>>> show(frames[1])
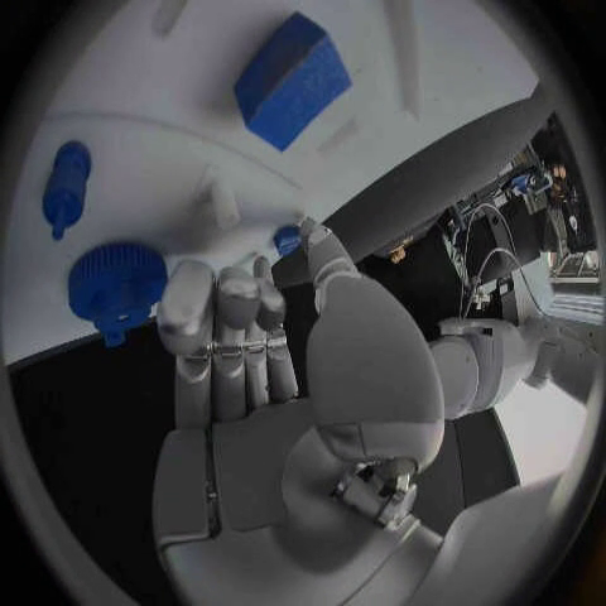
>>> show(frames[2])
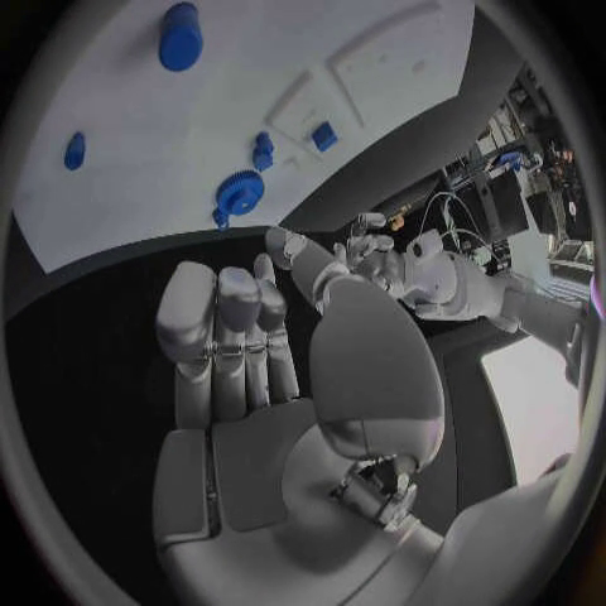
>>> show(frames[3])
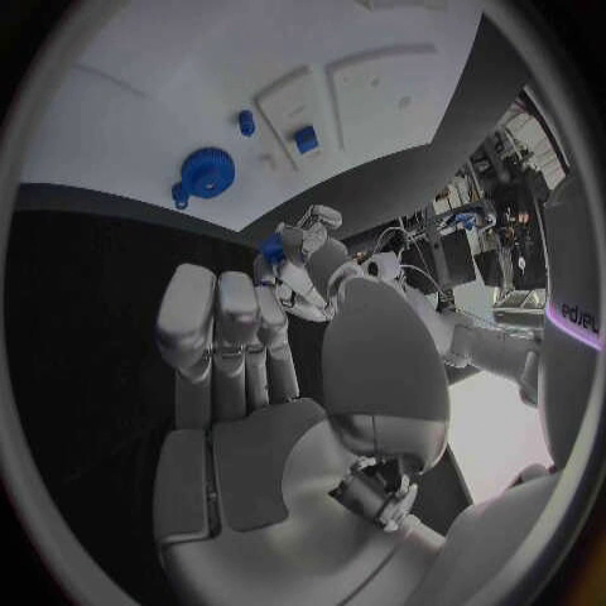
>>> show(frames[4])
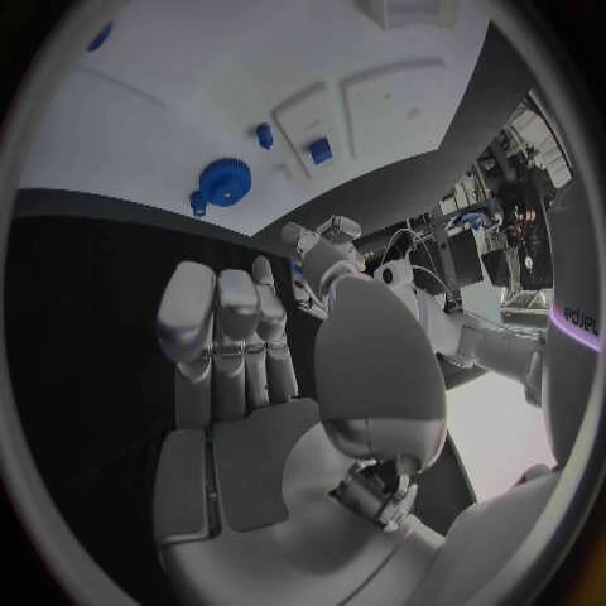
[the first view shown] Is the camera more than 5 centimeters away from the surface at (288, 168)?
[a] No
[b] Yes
[b]
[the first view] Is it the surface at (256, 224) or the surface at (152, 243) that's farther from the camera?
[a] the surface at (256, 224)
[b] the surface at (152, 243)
[a]
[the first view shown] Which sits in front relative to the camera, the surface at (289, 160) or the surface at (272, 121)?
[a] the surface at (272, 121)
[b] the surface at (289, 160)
[a]
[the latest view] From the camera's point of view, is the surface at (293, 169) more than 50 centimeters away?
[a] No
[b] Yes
[a]
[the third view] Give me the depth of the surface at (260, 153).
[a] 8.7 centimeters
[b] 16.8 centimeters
[b]
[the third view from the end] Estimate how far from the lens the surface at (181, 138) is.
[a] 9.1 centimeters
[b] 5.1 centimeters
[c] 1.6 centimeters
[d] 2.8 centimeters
[a]
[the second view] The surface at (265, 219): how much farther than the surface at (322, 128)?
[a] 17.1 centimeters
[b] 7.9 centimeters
[a]
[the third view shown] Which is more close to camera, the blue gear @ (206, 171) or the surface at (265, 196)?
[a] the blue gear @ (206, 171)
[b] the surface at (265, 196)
[a]
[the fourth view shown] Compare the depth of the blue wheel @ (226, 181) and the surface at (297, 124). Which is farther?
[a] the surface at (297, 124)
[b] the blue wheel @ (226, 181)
[b]
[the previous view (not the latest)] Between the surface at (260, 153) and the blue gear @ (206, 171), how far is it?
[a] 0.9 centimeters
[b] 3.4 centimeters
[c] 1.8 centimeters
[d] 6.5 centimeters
[d]
